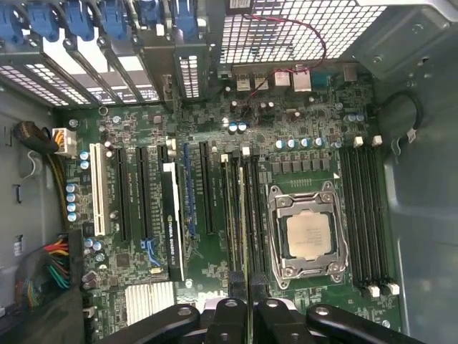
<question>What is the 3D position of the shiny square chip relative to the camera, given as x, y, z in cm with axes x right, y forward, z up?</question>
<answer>(8.0, 27.9, -6.0)</answer>
